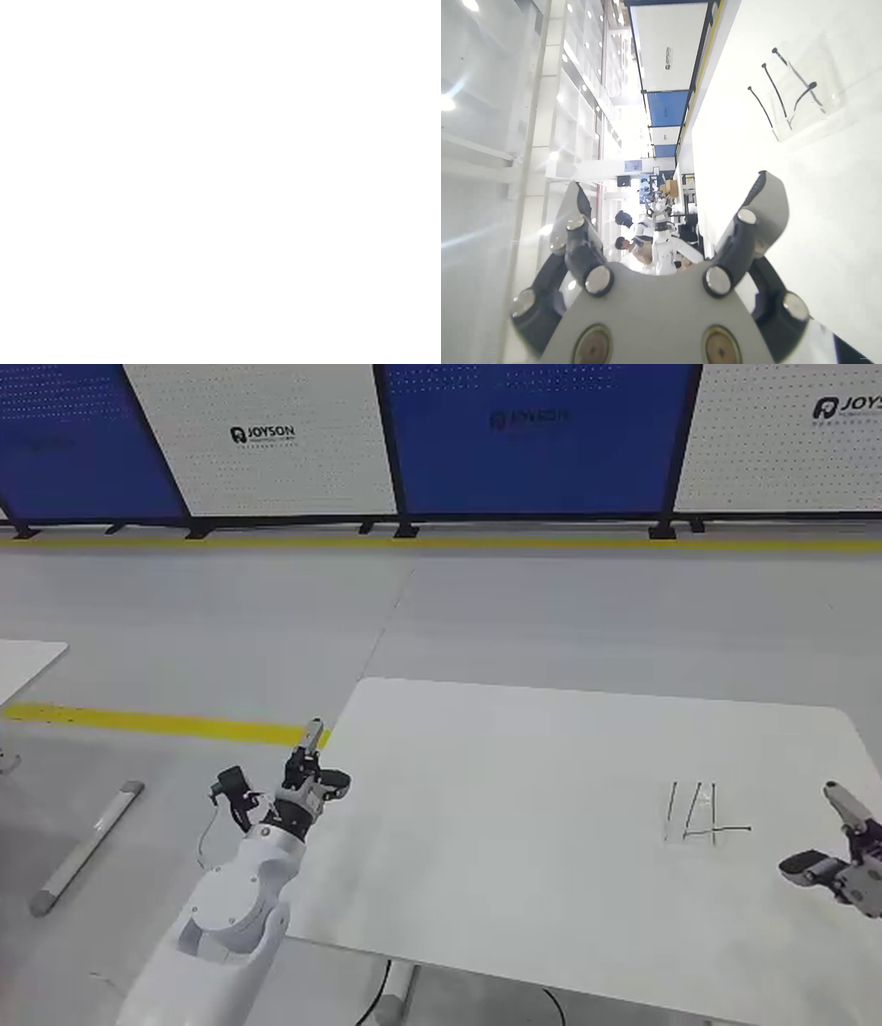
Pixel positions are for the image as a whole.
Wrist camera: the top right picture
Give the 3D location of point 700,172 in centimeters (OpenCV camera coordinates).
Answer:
(18.3, -0.8, 77.4)

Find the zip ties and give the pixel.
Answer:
[780, 97]

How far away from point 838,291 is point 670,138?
461.1 centimetres

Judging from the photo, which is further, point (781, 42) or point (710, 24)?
point (710, 24)

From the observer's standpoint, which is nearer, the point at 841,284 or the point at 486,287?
the point at 841,284

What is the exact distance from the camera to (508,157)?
3.224 meters

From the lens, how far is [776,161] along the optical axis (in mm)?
268

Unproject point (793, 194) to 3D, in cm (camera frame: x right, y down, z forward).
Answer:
(19.4, 3.2, 23.4)

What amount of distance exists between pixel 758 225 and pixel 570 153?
5472 mm

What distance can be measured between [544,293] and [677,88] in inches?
135.24

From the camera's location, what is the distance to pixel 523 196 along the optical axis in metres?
3.647

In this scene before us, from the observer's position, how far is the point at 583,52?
4.598m

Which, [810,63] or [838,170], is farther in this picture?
[810,63]

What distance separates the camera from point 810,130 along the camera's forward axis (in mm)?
204

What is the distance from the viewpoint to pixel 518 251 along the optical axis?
10.733 ft

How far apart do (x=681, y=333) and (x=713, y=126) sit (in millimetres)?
589

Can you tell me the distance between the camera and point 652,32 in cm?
209.4

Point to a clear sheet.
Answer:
[816,113]

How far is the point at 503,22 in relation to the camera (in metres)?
2.897
